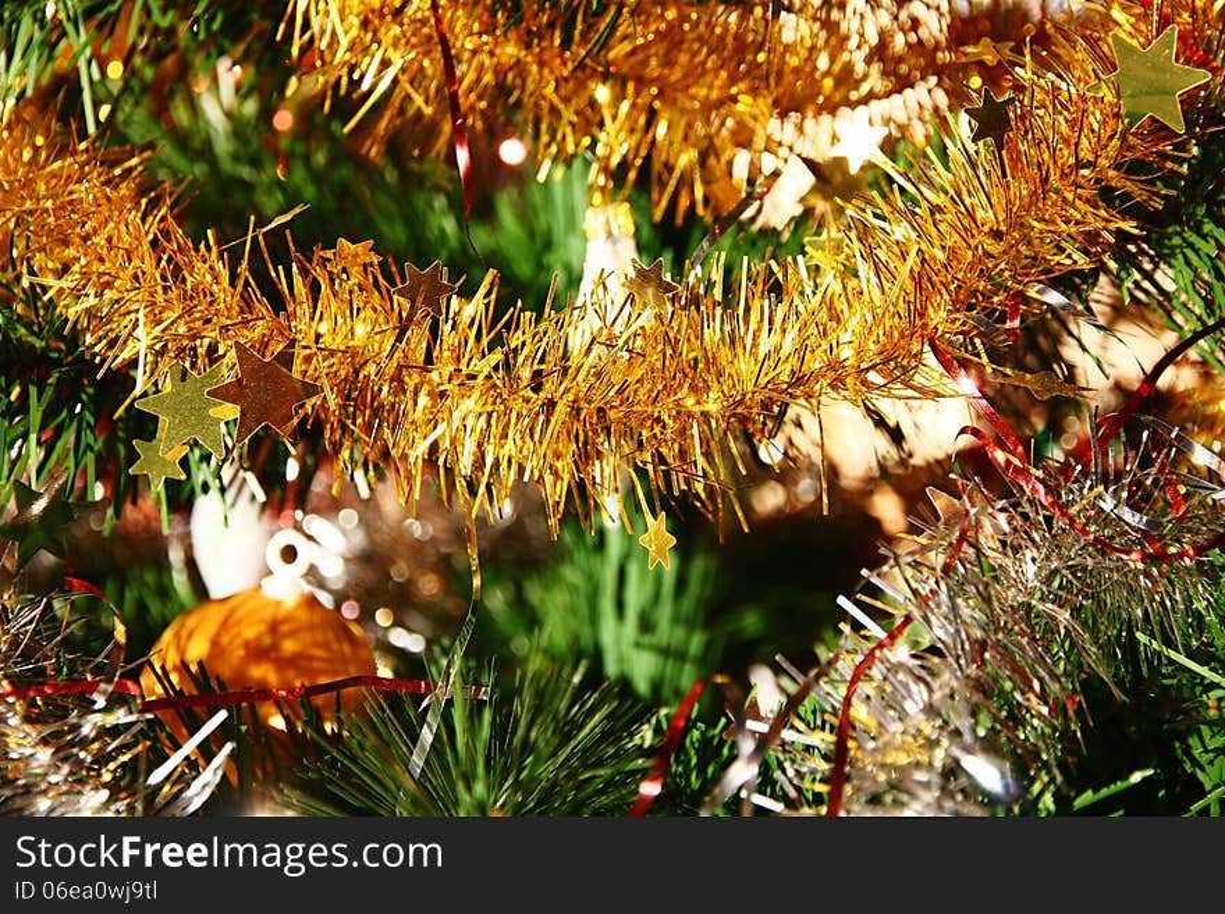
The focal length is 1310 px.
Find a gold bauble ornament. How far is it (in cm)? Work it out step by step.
Location: (263, 650)
Endpoints: (155, 644), (372, 655)
Apparent size = √((372 - 155)² + (655 - 644)²) = 217 px
Real size ≈ 5.3 cm
Distance from the camera = focal length · real size / apparent size = 1310 · 5.3 / 217 = 32.0 cm
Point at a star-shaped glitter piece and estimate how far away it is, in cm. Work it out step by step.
Location: (263, 394)
Endpoints: (227, 381), (297, 409)
Apparent size = √((297 - 227)² + (409 - 381)²) = 75 px
Real size ≈ 1.5 cm
Distance from the camera = focal length · real size / apparent size = 1310 · 1.5 / 75 = 26.2 cm
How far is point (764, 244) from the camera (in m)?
0.334
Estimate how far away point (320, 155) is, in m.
0.332
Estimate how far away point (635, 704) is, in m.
0.328
